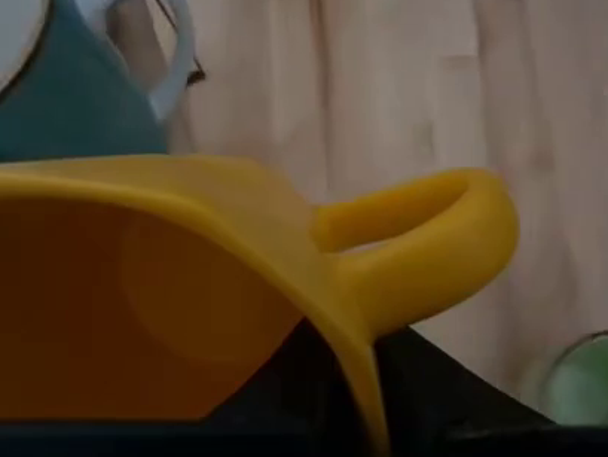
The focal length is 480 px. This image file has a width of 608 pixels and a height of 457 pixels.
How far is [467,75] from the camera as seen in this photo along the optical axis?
42.4cm

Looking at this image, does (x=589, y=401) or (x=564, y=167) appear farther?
(x=564, y=167)

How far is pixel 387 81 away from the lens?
0.434 m

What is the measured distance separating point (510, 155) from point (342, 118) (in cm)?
14.6

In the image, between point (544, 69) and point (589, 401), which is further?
point (544, 69)

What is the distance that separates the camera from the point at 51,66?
6.90 inches

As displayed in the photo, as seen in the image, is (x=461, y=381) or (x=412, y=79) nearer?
(x=461, y=381)

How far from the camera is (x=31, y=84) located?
174 millimetres

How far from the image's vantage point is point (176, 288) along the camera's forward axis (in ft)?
0.477

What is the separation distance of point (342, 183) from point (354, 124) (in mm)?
56

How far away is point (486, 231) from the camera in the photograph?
0.292 ft

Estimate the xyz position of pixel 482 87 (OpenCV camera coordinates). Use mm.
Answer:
(154, -122, 418)

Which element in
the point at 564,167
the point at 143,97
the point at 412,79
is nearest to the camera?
the point at 143,97

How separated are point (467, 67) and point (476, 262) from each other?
38.5 centimetres

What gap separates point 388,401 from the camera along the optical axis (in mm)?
79

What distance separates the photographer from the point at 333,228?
12.6 centimetres

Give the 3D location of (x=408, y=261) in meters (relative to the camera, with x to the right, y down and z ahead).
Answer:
(0.019, 0.006, 0.087)

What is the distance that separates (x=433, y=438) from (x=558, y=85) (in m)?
0.427

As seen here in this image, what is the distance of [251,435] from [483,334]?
0.363 metres

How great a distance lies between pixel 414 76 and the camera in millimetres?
432

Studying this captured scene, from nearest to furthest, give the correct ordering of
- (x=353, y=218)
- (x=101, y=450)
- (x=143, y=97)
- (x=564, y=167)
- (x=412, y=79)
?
1. (x=101, y=450)
2. (x=353, y=218)
3. (x=143, y=97)
4. (x=564, y=167)
5. (x=412, y=79)

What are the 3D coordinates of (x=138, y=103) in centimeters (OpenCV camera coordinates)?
(-8.1, -6.1, 23.8)

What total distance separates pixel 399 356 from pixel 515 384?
0.321 meters
